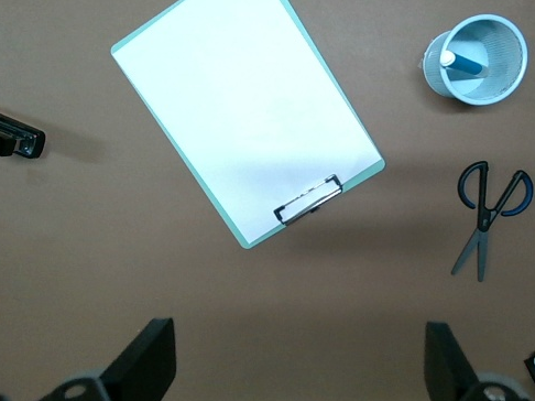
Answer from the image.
### up or down in the cam view to aim at the marker at (461, 63)
Up.

### Distance, please: fingertips to the cup at (511, 58). Roughly is fine. Write numbers in words.
Four hundred one millimetres.

### Whether the marker at (461, 63) is to the gripper's right. Answer yes or no.
Yes.

